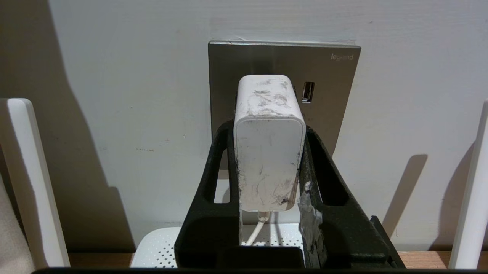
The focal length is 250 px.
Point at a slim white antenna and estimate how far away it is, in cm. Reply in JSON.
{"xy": [31, 178], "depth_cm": 11.0}
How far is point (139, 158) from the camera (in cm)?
18.3
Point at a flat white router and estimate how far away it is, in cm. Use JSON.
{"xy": [160, 247], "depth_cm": 19.8}
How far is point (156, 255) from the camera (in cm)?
19.2
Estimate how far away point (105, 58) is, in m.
0.148
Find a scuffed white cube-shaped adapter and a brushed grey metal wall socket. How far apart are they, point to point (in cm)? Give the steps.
Scuffed white cube-shaped adapter: at (269, 152), depth ≈ 10.8 cm
Brushed grey metal wall socket: at (336, 95), depth ≈ 15.6 cm
Difference in the image plane ≈ 5.8 cm
Depth difference = 15.6 - 10.8 = 4.8 cm
Distance = sqrt(difference in the image plane^2 + depth difference^2) = sqrt(5.8^2 + 4.8^2) = 7.5 cm
